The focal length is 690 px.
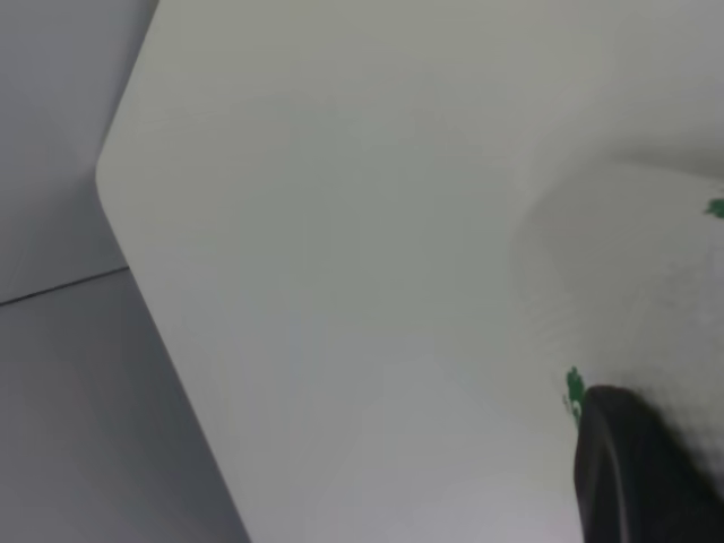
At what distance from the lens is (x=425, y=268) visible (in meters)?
0.30

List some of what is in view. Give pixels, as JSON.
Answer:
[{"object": "ribbed cup wall", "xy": [634, 272]}]

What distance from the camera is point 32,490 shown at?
0.58 metres

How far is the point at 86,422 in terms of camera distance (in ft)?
2.03

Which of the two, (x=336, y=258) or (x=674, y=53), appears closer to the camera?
(x=674, y=53)

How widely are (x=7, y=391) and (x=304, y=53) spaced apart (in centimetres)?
45.3

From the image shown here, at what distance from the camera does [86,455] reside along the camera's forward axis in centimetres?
60.5

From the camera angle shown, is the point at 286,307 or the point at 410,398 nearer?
the point at 410,398

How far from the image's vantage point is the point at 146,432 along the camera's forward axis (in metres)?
0.62

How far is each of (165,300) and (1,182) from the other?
175mm

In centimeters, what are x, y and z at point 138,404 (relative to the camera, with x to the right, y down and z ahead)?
(-21.0, 11.4, 63.5)

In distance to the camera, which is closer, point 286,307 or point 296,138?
point 296,138

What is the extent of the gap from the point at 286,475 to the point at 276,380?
7.0 cm

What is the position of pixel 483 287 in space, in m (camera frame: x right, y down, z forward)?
(0.046, 0.003, 0.278)

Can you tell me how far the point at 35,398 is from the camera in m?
0.61

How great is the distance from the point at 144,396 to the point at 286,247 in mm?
336

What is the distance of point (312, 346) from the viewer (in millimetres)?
383

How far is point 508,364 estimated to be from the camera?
0.921 feet
